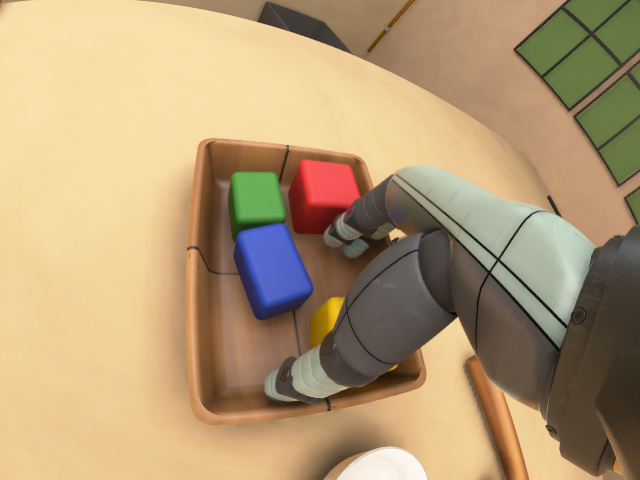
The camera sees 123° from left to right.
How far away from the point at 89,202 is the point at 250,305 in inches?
6.45

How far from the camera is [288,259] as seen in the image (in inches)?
8.02

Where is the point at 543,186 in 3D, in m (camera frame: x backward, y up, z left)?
(-1.983, 0.449, -1.877)

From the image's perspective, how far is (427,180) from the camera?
114mm

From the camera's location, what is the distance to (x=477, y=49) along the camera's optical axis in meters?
2.211

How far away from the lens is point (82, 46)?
0.831 ft

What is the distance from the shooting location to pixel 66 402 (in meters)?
0.125

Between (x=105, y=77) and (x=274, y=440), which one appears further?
(x=105, y=77)

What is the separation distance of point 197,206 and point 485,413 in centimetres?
42.5

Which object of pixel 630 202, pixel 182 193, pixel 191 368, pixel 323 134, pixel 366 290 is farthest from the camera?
pixel 630 202

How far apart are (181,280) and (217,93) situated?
0.857 feet

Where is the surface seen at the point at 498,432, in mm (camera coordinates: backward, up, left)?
(-295, -263, -244)

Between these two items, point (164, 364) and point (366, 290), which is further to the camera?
point (164, 364)

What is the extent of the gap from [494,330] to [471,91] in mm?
3083

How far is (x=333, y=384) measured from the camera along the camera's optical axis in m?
0.119

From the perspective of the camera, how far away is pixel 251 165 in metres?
0.262

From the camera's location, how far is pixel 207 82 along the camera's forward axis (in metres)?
0.346

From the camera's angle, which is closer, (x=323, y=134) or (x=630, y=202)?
(x=323, y=134)

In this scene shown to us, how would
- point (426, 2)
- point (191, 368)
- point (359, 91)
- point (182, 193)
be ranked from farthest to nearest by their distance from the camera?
point (426, 2) > point (359, 91) > point (182, 193) > point (191, 368)

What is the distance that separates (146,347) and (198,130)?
0.233 m

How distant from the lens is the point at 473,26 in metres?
2.166

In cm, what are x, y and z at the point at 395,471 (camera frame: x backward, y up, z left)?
(-20.2, -20.4, -6.7)

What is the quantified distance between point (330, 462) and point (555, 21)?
324.2cm
